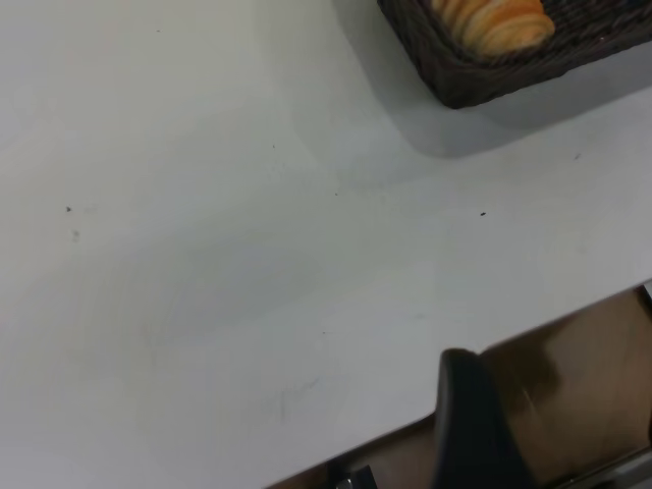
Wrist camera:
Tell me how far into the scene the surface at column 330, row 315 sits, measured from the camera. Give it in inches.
16.7 in.

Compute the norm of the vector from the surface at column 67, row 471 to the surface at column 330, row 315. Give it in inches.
7.5 in.

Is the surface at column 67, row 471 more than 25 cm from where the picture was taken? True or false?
True.

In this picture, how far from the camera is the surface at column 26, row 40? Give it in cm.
50.1 cm.

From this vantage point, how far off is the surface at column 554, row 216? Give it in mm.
450 mm.

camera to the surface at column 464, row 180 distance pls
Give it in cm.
46.0 cm.

